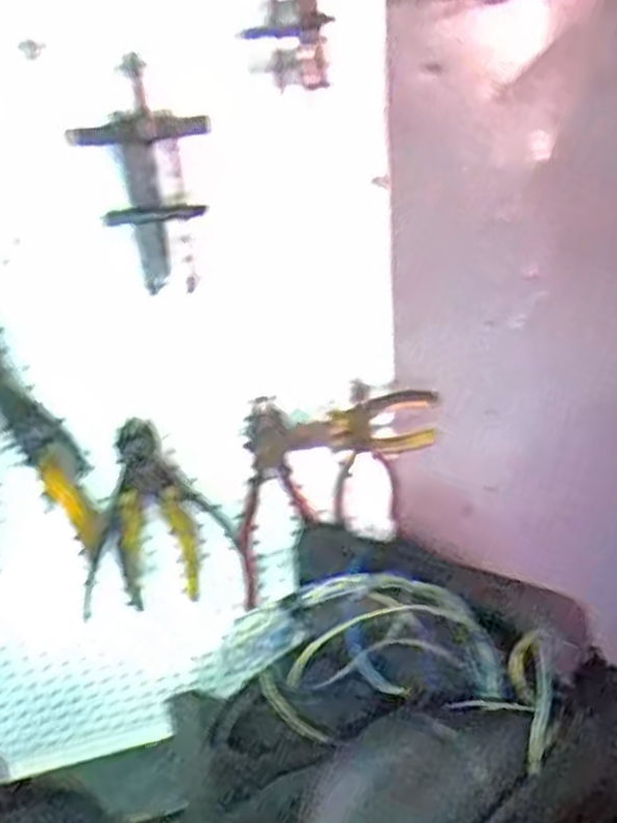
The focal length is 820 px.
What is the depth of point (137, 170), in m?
0.558
